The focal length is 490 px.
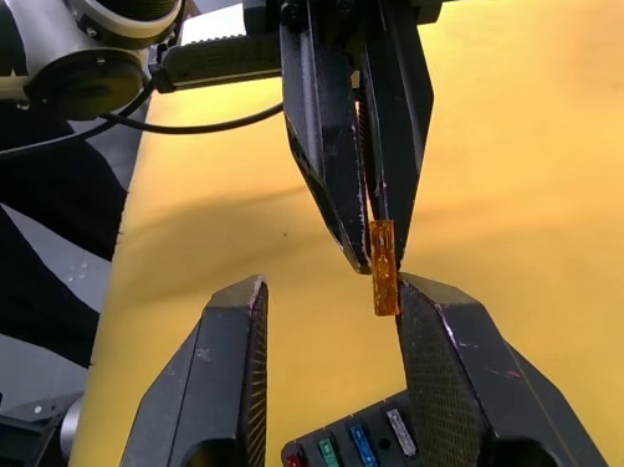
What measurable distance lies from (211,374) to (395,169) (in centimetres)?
6.0

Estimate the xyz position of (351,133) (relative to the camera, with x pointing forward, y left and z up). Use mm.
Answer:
(106, -8, 22)

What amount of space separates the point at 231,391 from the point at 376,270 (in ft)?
0.160

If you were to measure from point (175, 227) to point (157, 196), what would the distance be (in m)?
0.044

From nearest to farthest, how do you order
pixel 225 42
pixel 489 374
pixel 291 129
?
pixel 489 374
pixel 291 129
pixel 225 42

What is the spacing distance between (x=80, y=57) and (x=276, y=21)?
0.169 meters

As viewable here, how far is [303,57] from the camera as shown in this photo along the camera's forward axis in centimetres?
11.6

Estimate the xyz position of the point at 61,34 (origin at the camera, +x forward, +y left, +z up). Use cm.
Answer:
(24.7, 13.1, 10.4)

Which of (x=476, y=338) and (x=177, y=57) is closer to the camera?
(x=476, y=338)

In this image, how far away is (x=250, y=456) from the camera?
2.46 inches

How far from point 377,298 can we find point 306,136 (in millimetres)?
39

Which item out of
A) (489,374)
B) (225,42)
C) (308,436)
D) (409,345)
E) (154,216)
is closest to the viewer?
(489,374)

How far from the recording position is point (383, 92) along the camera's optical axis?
4.48 inches

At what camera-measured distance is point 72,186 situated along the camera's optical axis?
816 millimetres

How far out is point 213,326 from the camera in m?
0.073

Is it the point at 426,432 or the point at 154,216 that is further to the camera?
the point at 154,216

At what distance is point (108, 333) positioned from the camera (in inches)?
12.40

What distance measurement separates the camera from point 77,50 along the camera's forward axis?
0.250 metres

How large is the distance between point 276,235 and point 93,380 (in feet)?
0.490

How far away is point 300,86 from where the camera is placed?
115 mm

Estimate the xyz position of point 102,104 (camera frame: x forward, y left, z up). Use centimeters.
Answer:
(28.9, 12.8, 7.8)

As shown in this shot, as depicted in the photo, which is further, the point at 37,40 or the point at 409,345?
the point at 37,40

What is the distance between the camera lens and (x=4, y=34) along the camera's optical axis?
243mm
